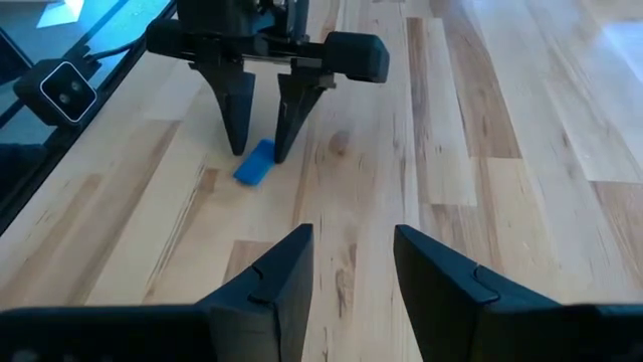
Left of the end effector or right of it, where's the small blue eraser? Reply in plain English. Left.
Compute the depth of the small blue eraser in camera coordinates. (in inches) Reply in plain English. The camera is 10.3 inches from the small blue eraser.
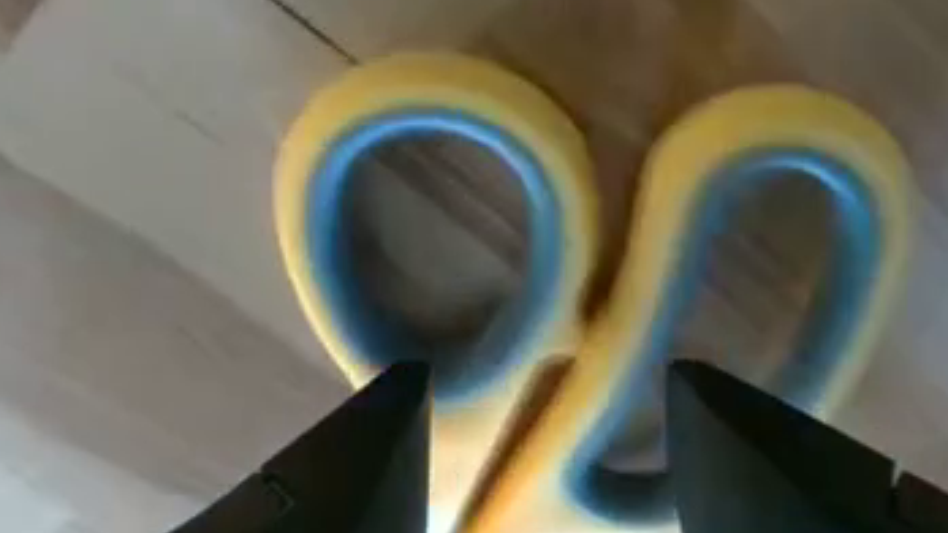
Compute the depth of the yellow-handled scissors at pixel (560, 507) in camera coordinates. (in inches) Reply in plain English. The camera is 5.0 inches from the yellow-handled scissors.
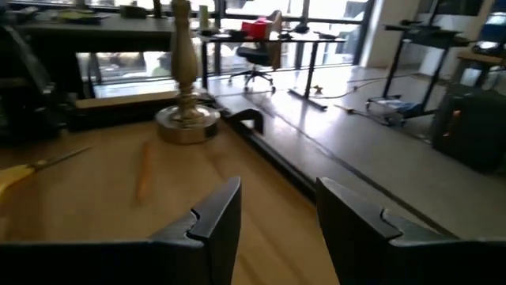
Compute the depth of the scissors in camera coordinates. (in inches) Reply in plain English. The camera is 14.5 inches from the scissors.
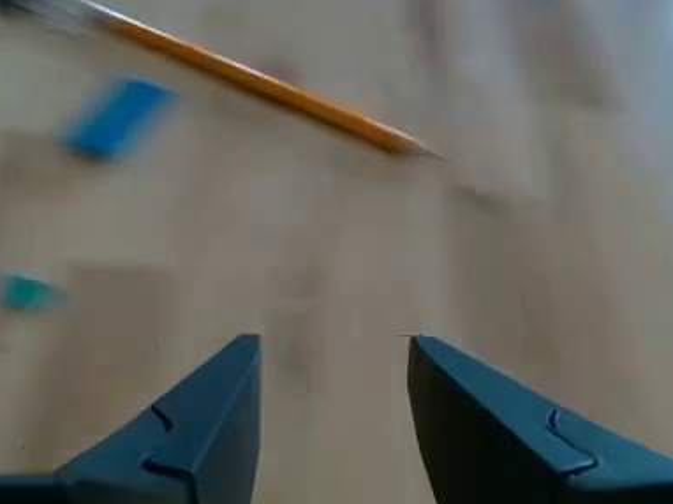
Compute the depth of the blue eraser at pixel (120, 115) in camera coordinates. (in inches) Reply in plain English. The camera is 9.3 inches from the blue eraser at pixel (120, 115).
